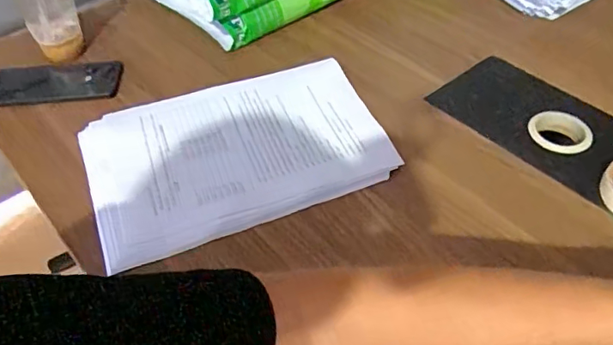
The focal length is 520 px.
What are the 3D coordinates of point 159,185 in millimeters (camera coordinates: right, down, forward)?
(-152, 14, 546)

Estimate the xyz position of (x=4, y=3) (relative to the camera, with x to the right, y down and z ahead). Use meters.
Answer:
(-0.602, -0.336, 1.074)

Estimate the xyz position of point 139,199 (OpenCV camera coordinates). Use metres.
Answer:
(-0.168, 0.027, 0.533)

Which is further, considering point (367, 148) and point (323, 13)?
point (323, 13)

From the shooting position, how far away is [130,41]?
74.8 centimetres

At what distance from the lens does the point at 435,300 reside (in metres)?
0.302

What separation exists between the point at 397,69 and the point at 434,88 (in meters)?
0.060

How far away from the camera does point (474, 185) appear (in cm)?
55.2

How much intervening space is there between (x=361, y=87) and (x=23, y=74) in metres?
0.451

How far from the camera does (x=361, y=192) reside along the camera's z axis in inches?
21.56

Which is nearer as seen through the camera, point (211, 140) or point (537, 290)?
point (537, 290)

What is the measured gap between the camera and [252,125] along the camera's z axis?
1.949 ft

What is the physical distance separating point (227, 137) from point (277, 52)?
197 millimetres

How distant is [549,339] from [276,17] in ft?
1.819

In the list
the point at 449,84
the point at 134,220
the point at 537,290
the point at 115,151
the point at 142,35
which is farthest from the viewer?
the point at 142,35

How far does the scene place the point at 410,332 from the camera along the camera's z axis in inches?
11.96

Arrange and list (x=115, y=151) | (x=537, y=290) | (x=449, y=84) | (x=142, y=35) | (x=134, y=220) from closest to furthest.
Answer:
(x=537, y=290)
(x=134, y=220)
(x=115, y=151)
(x=449, y=84)
(x=142, y=35)

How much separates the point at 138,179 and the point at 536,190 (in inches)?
16.38

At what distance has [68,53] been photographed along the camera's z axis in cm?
70.1

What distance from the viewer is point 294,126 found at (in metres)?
0.600

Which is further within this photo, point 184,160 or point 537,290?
point 184,160

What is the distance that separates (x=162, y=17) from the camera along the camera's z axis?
0.766m

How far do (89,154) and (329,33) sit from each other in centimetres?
35.7
